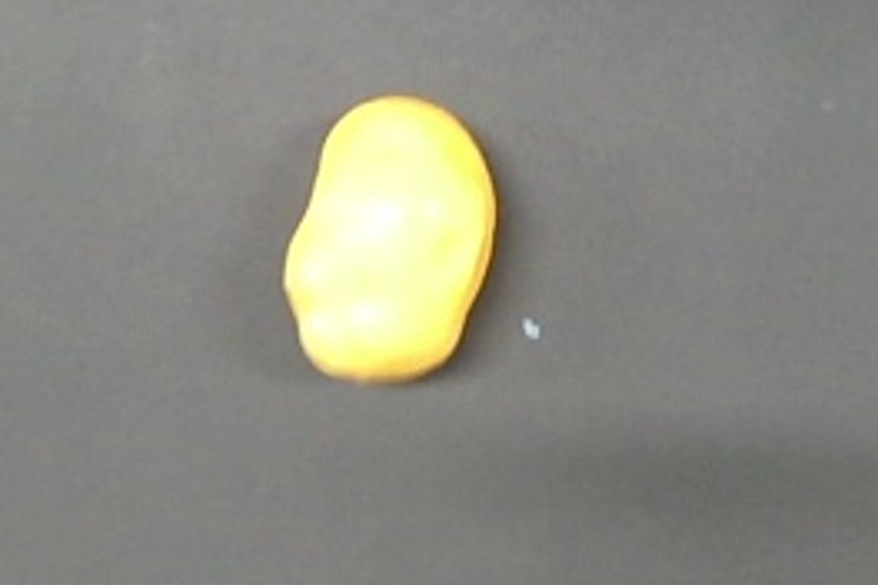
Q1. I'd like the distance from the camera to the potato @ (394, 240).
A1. The estimated depth of the potato @ (394, 240) from the camera is 40.4cm.

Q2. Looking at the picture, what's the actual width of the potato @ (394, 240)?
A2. For the potato @ (394, 240), the width is 6.2cm.

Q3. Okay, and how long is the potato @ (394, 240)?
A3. A ruler laid along the potato @ (394, 240) would read about 9.3cm.

